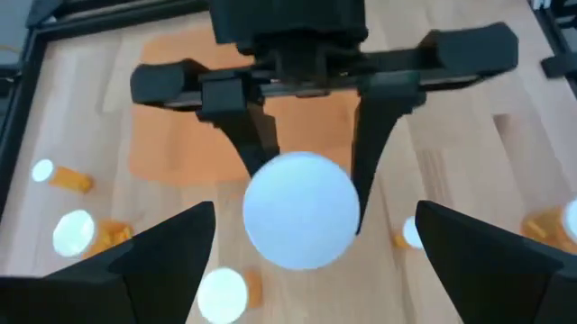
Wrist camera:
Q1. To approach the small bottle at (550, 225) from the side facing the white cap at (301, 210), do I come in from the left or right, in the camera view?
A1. left

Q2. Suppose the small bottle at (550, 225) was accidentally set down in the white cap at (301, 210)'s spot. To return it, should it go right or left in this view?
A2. right

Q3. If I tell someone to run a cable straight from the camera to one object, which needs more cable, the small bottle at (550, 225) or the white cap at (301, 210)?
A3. the small bottle

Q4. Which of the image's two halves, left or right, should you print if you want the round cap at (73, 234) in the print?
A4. left

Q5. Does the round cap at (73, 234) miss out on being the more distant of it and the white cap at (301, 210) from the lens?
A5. no

